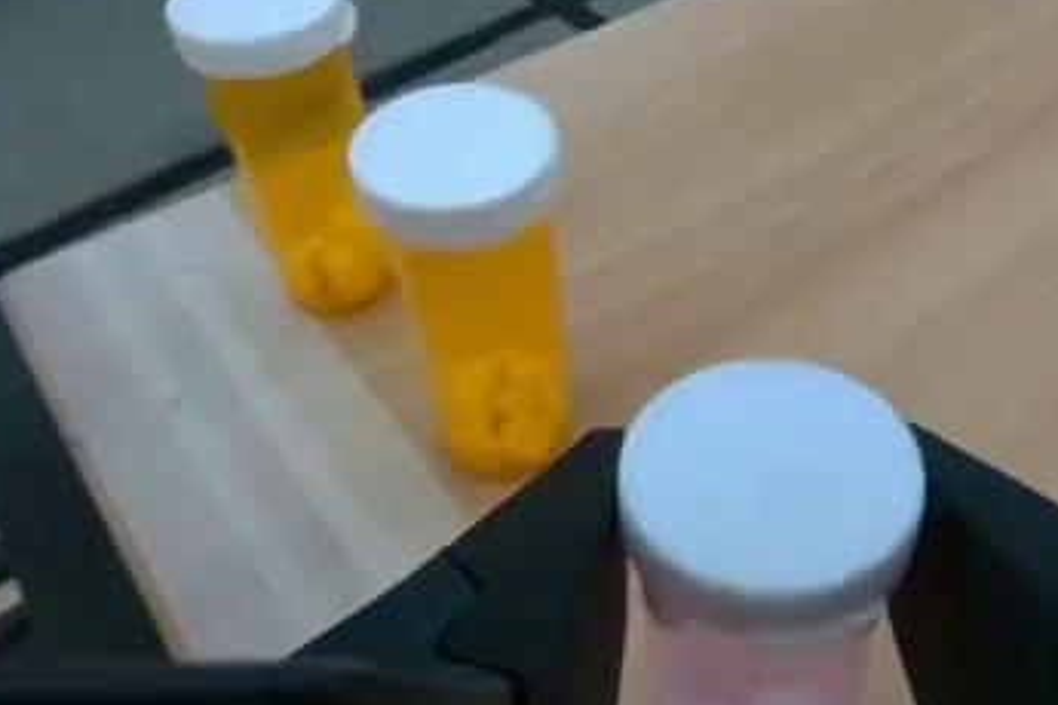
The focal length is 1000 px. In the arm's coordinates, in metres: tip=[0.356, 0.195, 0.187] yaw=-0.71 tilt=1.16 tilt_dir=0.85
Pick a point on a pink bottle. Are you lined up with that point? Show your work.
Pink bottle: at (771, 565)
Going straight down, the gripper lands at: (748, 470)
Offset right in the picture ≈ -0.001 m
Offset up in the picture ≈ -0.021 m
Picture right, in the arm's axes = (cos(yaw), sin(yaw)) = (cos(-0.71), sin(-0.71)) = (0.758, -0.652)
Picture up, in the arm's axes = (-sin(yaw), cos(yaw)) = (0.652, 0.758)
Move = offset right × picture right + offset up × picture up = -0.001 × (0.758, -0.652) + (-0.021) × (0.652, 0.758) = (-0.014, -0.015) m
New position = tip + move = (0.356, 0.195) + (-0.014, -0.015) = (0.342, 0.180) m
Length of the move = √((-0.014)² + (-0.015)²) = 0.021 m
Lined up (within 0.02 m)? 0.021 ≥ 0.02, so no
